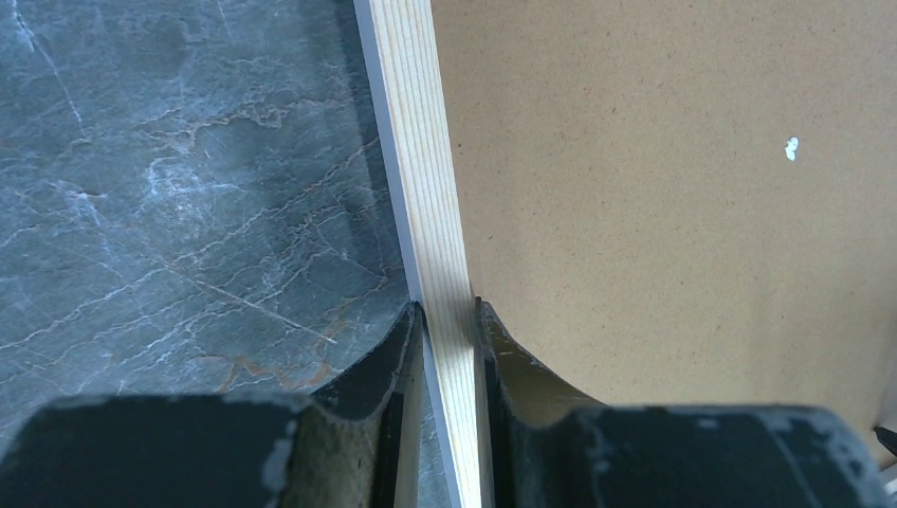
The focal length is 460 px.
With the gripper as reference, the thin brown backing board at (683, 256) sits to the right.
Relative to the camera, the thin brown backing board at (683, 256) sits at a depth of 7 inches.
